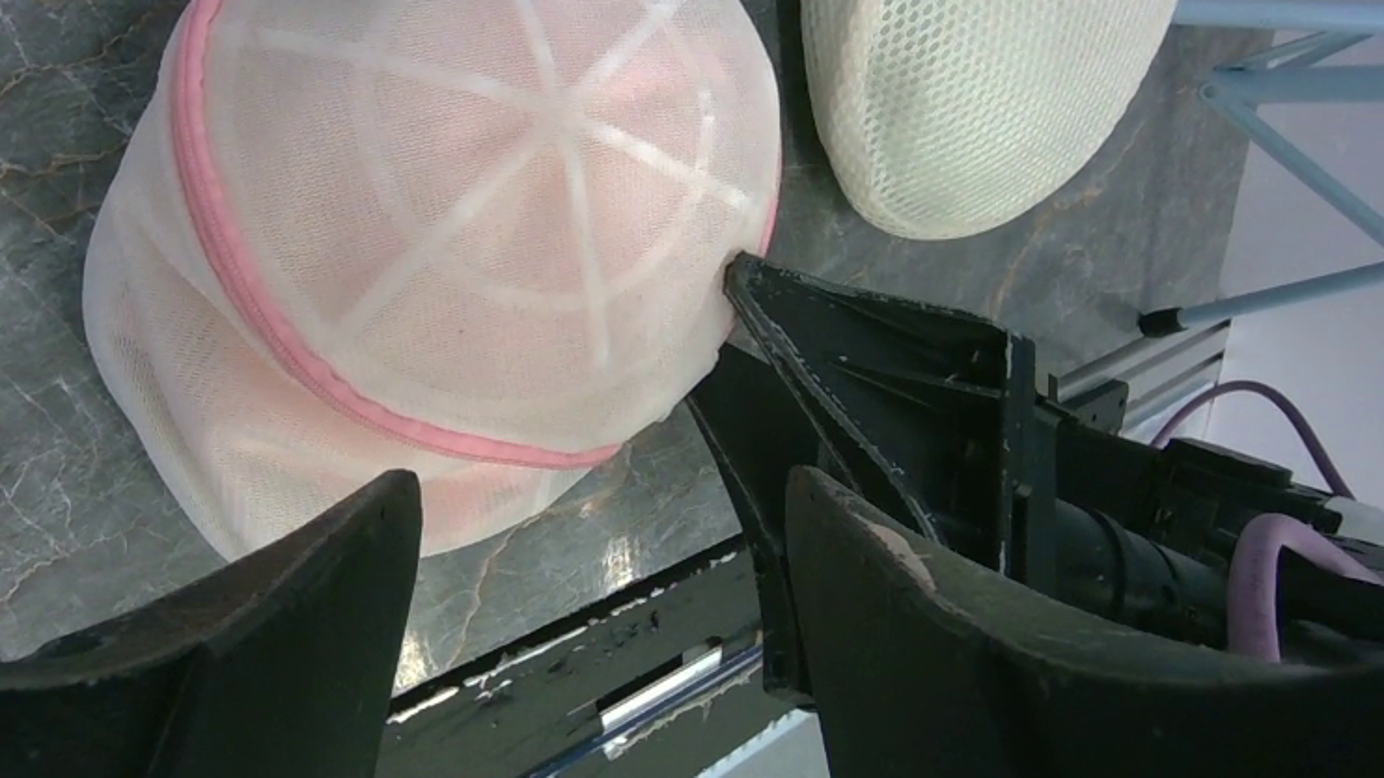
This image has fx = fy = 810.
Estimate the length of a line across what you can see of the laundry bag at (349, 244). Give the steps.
Actual size ≈ 17.0 cm
Endpoints: (90, 244), (765, 244)
Size in the image = 765 - 90 = 675 px
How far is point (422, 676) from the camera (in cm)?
28.3
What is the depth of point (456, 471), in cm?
21.7
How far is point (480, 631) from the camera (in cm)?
29.3
